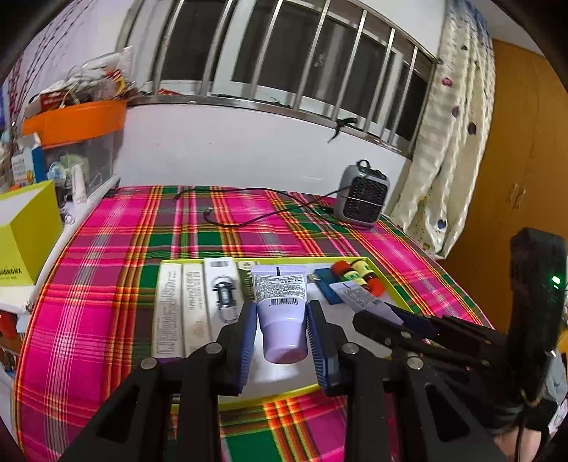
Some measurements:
Prompt: Depth ordering question: the point at x=311, y=273 in front of the point at x=197, y=123 relative to the camera?
(A) No (B) Yes
Response: B

Prompt: How far back from the lens is the point at x=233, y=108?
(A) 0.506 meters (B) 0.309 meters
Response: A

Prompt: What depth would a depth sensor at the camera report for the point at x=352, y=314?
(A) 0.251 meters (B) 0.064 meters (C) 0.498 meters (D) 0.127 meters
Response: A

